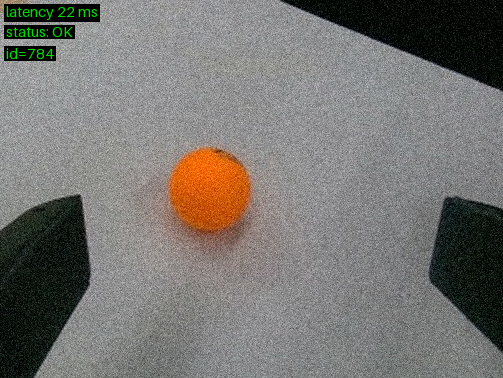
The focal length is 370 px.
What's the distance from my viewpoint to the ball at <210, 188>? approximately 16.8 centimeters
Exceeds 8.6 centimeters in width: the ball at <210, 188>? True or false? false
